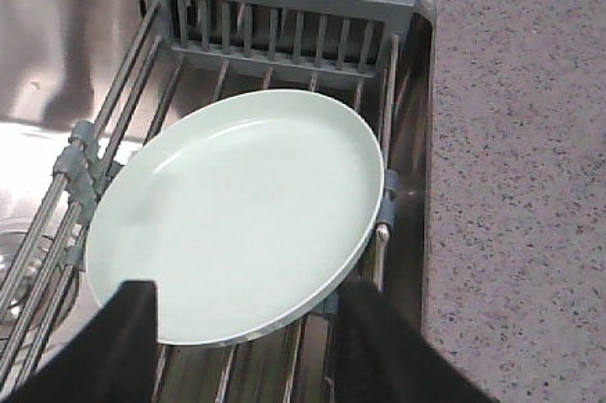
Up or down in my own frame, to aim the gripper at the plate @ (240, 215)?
down
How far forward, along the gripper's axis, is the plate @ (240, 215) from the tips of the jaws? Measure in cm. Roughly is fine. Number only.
24
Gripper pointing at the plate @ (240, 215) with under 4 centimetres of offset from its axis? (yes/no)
no
